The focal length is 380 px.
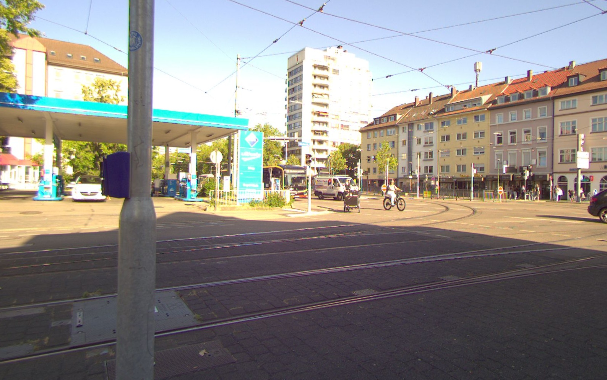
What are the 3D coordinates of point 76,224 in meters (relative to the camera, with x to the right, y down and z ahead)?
(-7.67, 1.10, 12.71)

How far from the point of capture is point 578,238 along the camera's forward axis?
31.7 feet

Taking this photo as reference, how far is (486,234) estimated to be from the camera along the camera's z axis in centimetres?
1028

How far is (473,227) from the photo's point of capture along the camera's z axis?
11.7m

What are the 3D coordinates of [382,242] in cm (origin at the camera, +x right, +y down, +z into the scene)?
(175, 112, 841)

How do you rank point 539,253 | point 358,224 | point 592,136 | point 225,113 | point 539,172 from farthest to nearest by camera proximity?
1. point 539,172
2. point 592,136
3. point 225,113
4. point 358,224
5. point 539,253

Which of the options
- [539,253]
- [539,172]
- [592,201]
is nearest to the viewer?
[539,253]

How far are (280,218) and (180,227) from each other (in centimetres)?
437

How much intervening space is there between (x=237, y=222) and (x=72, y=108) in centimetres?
1270

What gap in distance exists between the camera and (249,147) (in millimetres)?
19817

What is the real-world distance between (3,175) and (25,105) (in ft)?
120

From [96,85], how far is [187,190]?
36.5 meters

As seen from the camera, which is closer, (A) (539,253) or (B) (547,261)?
(B) (547,261)

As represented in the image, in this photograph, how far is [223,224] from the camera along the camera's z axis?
11.9 m

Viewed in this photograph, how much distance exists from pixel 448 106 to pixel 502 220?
62.3 metres

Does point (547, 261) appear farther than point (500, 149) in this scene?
No

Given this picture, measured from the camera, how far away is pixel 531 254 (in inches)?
292

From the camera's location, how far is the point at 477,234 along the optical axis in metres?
10.1

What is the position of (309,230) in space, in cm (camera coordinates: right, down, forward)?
(16, 106, 1029)

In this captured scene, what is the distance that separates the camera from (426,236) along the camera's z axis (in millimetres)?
9462

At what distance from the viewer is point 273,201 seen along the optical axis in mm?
19669

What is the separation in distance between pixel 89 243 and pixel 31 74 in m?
52.9

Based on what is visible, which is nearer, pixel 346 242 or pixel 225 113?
pixel 346 242
